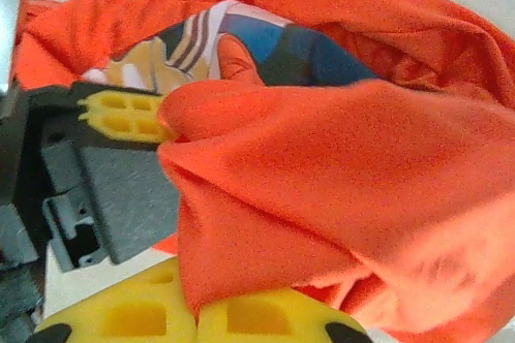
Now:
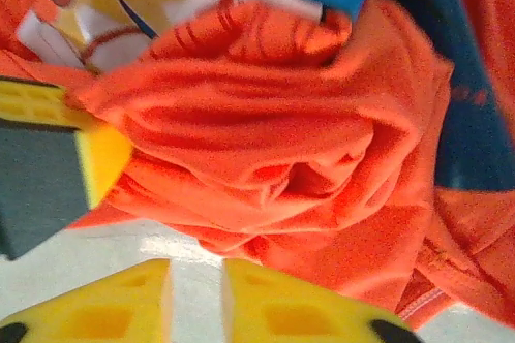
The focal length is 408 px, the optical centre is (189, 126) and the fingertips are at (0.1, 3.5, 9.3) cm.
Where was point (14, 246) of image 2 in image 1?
[118, 252]
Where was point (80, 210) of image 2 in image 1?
[173, 225]
